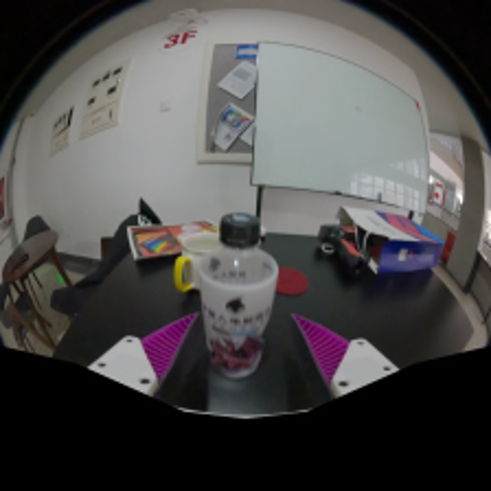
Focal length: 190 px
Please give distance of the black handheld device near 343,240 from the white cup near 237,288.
roughly 45.1 centimeters
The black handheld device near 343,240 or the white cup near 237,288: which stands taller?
The white cup is taller.
